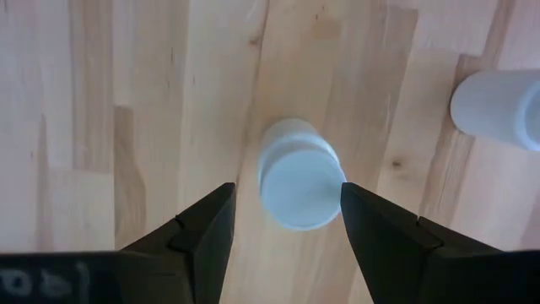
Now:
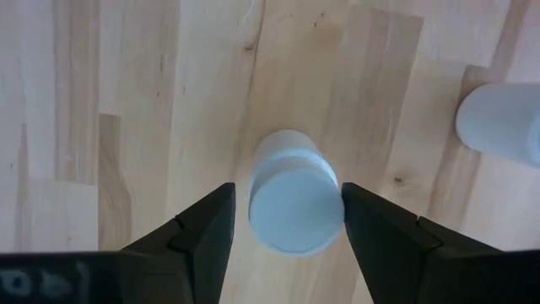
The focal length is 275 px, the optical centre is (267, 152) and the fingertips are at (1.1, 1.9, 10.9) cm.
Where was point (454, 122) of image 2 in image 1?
[448, 109]
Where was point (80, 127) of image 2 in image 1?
[96, 118]
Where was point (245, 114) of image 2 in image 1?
[251, 104]
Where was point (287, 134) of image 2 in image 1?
[291, 123]
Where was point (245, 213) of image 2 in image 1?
[257, 192]
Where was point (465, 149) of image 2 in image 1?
[459, 135]
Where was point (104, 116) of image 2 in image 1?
[118, 109]
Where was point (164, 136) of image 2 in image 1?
[176, 126]
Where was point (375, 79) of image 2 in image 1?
[373, 70]
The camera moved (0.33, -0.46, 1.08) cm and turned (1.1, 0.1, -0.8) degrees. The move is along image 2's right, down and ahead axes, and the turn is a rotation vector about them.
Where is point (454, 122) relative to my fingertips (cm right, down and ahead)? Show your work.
In image 1: (448, 109)
Lens distortion: small
Corrected for the turn = (448, 109) rotated by (-1.1, -0.1, 0.8) degrees = (447, 117)
Parallax in x = 447 - 454 = -7 px, too small to triangulate
Depth: about 16.3 cm
Right of the camera = (x - centre x) * depth / focal length = (454 - 267) * 16.3 / 275 = 11.1 cm
Down from the camera = (y - centre y) * depth / focal length = (122 - 152) * 16.3 / 275 = -1.8 cm
Offset = (right, down, depth) - fingertips = (11.1, -1.8, 16.3) - (1.1, 1.9, 10.9) = (10.0, -3.7, 5.4) cm
Would closing now pinch that exact spot? no
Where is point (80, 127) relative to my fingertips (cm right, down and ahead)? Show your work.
In image 1: (96, 118)
Lens distortion: small
Corrected for the turn = (96, 118) rotated by (-1.1, -0.1, 0.8) degrees = (96, 121)
Parallax in x = 96 - 80 = 16 px
Pixels from centre = 96 - 267 = -171 px
Depth = (focal length * move right - pixels from centre * move ahead) / parallax = (275 * 0.33 - (-171) * 1.08) / 16 = (90.75 - (-184.68)) / 16 = 275.43 / 16 = 17.2 cm
Right of the camera: about -11.9 cm
Down from the camera: about -1.6 cm
Offset = (right, down, depth) - fingertips = (-11.9, -1.6, 17.2) - (1.1, 1.9, 10.9) = (-13.0, -3.5, 6.3) cm
Would closing now pinch that exact spot? no
